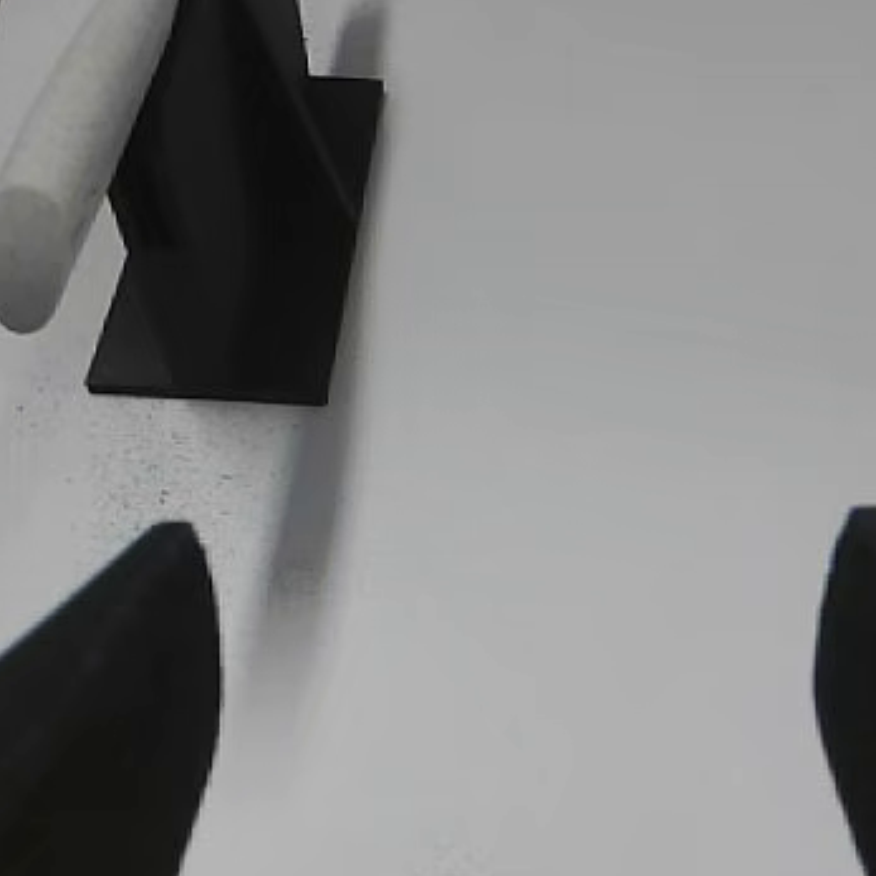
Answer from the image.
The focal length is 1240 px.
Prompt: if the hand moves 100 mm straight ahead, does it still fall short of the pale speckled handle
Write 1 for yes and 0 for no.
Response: 1

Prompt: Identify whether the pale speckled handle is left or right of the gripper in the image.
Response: left

